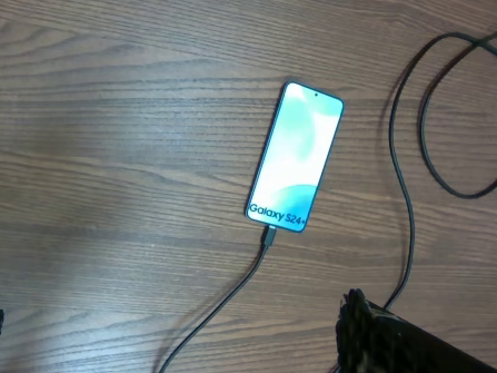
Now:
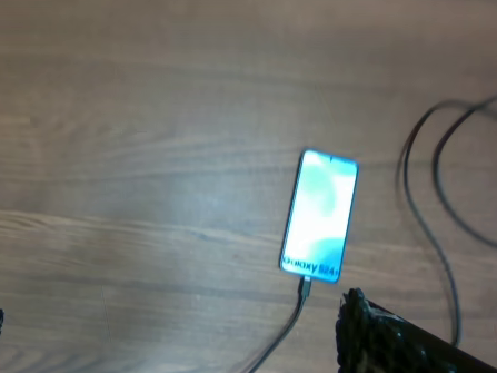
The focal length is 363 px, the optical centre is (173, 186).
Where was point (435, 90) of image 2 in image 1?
[442, 15]
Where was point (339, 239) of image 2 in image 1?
[311, 187]
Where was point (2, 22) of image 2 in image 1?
out of view
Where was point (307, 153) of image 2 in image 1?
[291, 84]
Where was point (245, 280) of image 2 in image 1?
[205, 227]
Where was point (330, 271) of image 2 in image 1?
[297, 220]
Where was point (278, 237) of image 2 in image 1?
[246, 181]
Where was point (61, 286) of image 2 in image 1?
out of view
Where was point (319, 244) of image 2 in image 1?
[289, 191]
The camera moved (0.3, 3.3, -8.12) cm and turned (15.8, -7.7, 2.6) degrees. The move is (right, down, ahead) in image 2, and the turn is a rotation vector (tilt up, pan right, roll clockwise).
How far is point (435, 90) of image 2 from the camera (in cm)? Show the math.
In image 1: (442, 15)
Lens distortion: small
With the camera's turn undone = (442, 15) rotated by (-15.8, 7.7, -2.6) degrees = (488, 101)
Shift in x = 488 − 435 = 53 px
Pixels from centre = 488 − 173 = 315 px
Depth = (focal length × move right − pixels from centre × move ahead) ÷ shift = (363 × 0.3 − 315 × (-8.12)) ÷ 53 = (108.9 − (-2557.8)) ÷ 53 = 2666.7 ÷ 53 = 50.3 cm
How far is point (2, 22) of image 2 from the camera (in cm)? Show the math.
In image 1: out of view, so can't triangulate
Estimated depth ≈ 48.5 cm
